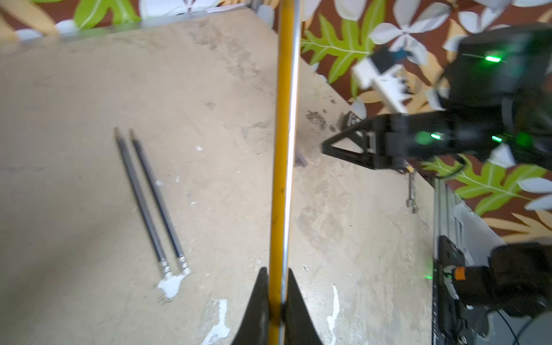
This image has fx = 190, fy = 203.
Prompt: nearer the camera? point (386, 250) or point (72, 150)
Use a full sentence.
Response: Between point (386, 250) and point (72, 150), the lens is nearest to point (72, 150).

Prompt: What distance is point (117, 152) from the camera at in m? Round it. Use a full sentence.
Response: Point (117, 152) has a depth from the camera of 0.24m.

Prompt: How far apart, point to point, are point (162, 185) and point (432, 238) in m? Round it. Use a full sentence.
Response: Point (162, 185) and point (432, 238) are 0.55m apart.

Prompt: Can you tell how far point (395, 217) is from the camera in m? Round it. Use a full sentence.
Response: Relative to the camera, point (395, 217) sits at a depth of 0.42m.

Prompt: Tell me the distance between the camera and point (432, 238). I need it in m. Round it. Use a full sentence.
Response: Point (432, 238) appears at a camera distance of 0.44m.

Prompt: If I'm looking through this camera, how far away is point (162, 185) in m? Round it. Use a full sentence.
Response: The distance from the camera to point (162, 185) is 0.24m.

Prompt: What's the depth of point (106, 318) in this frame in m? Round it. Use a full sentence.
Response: The camera's distance to point (106, 318) comes out to 0.18m.

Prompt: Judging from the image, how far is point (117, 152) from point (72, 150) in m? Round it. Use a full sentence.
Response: The direct distance between point (117, 152) and point (72, 150) works out to 0.04m.

